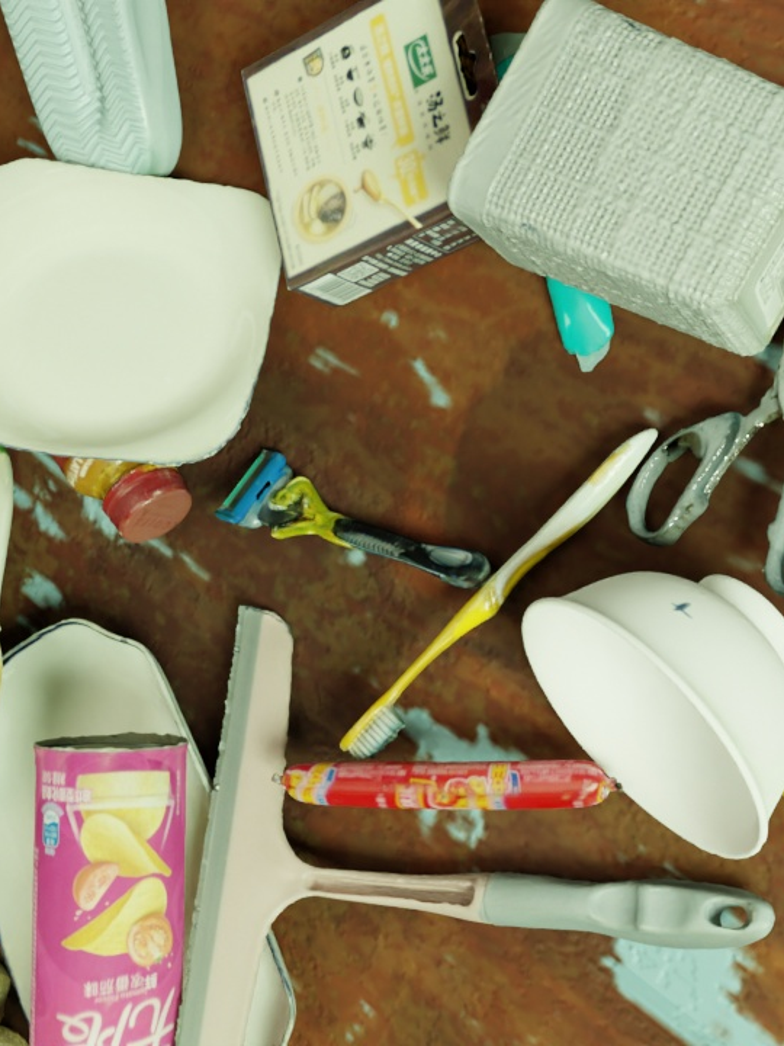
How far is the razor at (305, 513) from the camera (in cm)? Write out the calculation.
Opposite edges: (230, 490), (492, 571)
Actual size across the line of sight ≈ 12.5 cm
Size in the image = √((492 − 230)² + (571 − 490)²) = 274 px
Focal length ≈ 1330 px
Distance from the camera = focal length × actual size / size in the image = 1330 × 12.5 / 274 = 60.7 cm
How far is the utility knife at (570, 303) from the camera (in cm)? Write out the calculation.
Opposite edges: (512, 33), (595, 365)
Actual size across the line of sight ≈ 14.7 cm
Size in the image = √((595 − 512)² + (365 − 33)²) = 342 px
Distance from the camera = focal length × actual size / size in the image = 1330 × 14.7 / 342 = 57.2 cm
